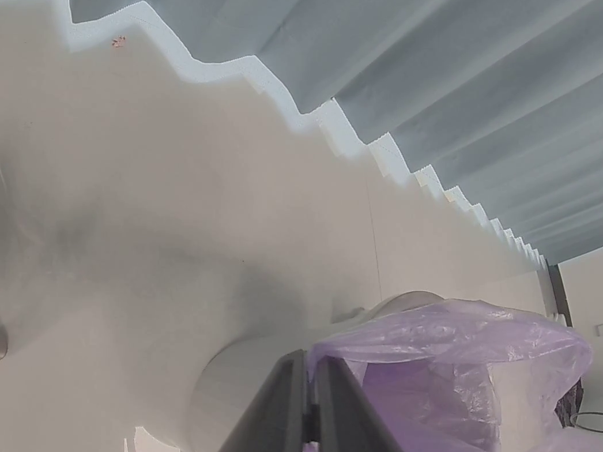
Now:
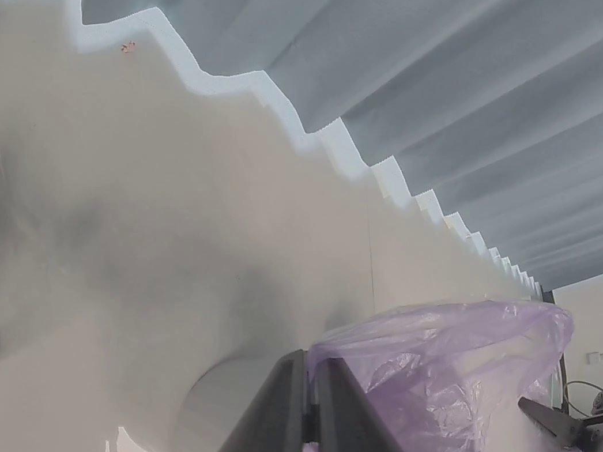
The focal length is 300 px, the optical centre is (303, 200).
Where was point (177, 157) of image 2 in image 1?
[174, 144]
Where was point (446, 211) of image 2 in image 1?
[446, 185]
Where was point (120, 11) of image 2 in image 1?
[108, 7]
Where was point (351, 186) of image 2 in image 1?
[349, 165]
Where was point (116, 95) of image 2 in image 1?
[110, 88]
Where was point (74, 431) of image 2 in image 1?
[88, 421]
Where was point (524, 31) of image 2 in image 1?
[511, 0]
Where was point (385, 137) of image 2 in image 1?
[380, 114]
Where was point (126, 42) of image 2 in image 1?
[116, 37]
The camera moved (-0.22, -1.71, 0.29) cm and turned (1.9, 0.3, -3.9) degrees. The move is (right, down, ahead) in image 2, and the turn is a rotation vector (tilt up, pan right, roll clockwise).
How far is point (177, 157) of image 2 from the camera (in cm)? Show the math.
In image 1: (174, 144)
Lens distortion: too large to triangulate
Depth by eye ≈ 39.6 cm
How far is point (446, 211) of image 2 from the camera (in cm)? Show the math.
In image 1: (446, 185)
Lens distortion: too large to triangulate
Depth by eye ≈ 89.4 cm
